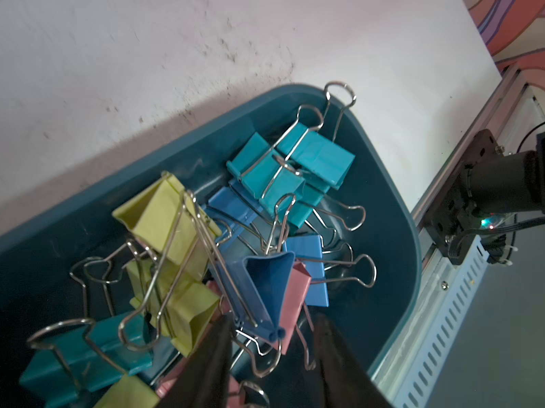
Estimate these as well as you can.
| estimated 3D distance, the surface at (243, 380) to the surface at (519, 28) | 25.3 inches. |
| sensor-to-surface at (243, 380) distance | 6.5 inches. |
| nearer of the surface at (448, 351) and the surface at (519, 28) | The surface at (448, 351). |
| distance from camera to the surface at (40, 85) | 5.6 inches. |
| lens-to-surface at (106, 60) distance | 6.2 inches. |
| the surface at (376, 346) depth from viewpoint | 5.7 inches. |
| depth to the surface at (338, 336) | 3.2 inches. |
